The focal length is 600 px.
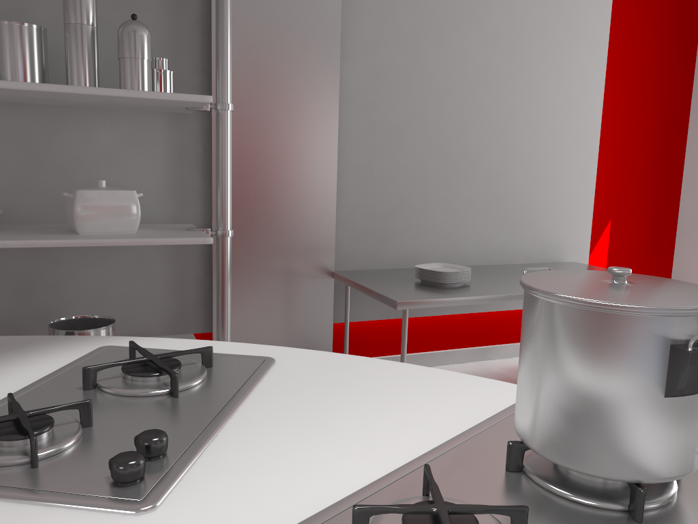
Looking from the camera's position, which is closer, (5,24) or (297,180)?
(5,24)

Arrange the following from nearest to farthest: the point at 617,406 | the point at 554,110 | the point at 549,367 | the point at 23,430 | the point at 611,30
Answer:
1. the point at 617,406
2. the point at 549,367
3. the point at 23,430
4. the point at 554,110
5. the point at 611,30

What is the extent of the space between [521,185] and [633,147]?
3.97 ft

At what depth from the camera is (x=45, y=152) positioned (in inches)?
98.4

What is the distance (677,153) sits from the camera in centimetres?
427

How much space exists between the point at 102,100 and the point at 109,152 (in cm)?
43

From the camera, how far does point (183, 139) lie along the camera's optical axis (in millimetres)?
2700

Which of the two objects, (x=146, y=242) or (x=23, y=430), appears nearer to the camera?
(x=23, y=430)

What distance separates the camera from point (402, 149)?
3.12 metres

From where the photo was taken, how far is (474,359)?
12.6 ft

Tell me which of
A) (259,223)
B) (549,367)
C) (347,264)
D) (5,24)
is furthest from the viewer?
(347,264)

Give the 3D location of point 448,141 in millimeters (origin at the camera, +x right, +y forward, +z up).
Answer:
(531, 3214, 640)

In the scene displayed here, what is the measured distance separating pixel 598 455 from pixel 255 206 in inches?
94.0

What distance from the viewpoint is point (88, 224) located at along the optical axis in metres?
2.20

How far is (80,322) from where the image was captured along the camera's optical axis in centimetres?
243

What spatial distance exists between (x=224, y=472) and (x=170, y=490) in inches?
2.4

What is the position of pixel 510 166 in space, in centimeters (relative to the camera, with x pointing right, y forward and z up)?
(91, 339, 54)

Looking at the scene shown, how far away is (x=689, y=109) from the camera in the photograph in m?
4.25

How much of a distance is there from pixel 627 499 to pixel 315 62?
2550mm

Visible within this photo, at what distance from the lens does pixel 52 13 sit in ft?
7.99

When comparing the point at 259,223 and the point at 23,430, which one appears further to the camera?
the point at 259,223

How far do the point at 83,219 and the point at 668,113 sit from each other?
12.6 feet

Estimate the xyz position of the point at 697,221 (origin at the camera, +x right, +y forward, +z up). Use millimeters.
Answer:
(2442, 4233, 284)
